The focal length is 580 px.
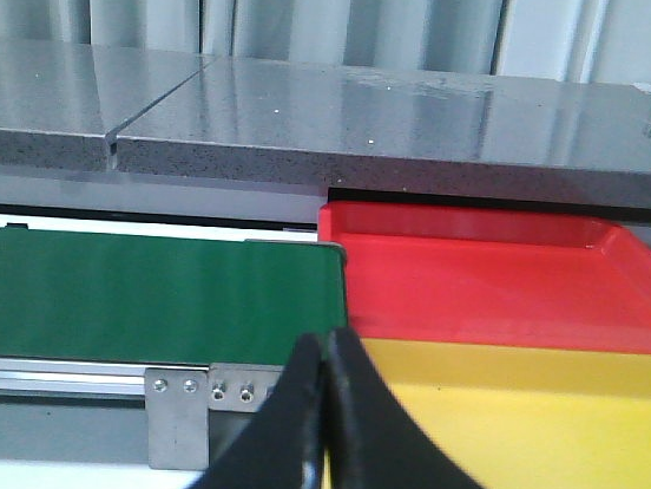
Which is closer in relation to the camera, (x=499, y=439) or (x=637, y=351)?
(x=499, y=439)

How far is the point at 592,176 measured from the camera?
1.943ft

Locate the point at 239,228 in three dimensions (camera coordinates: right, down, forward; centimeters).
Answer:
(-9.4, -1.8, 63.6)

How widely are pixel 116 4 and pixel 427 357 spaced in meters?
1.048

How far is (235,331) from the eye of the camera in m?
0.338

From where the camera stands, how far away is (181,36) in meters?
1.149

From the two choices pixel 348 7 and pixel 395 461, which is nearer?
pixel 395 461

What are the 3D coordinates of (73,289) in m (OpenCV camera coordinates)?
(-0.157, 0.028, 0.367)

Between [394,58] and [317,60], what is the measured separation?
0.159 metres

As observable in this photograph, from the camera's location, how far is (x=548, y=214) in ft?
2.032

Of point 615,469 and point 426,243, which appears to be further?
point 426,243

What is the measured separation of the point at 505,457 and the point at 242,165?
36.9 centimetres

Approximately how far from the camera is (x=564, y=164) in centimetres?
60.1

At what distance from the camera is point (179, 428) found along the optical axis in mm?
322

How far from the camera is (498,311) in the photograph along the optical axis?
0.506 meters

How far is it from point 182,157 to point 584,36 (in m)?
0.892

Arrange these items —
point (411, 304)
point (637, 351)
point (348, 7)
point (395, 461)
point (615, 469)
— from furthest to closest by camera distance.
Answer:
point (348, 7), point (411, 304), point (637, 351), point (615, 469), point (395, 461)

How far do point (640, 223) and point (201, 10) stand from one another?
913 mm

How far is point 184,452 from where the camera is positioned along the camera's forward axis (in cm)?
33.0

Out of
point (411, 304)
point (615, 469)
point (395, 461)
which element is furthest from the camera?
point (411, 304)

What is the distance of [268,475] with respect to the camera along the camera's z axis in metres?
0.069

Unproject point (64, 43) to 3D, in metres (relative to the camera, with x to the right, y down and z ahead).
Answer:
(-0.515, -0.397, 1.137)

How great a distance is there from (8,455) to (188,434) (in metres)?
0.105
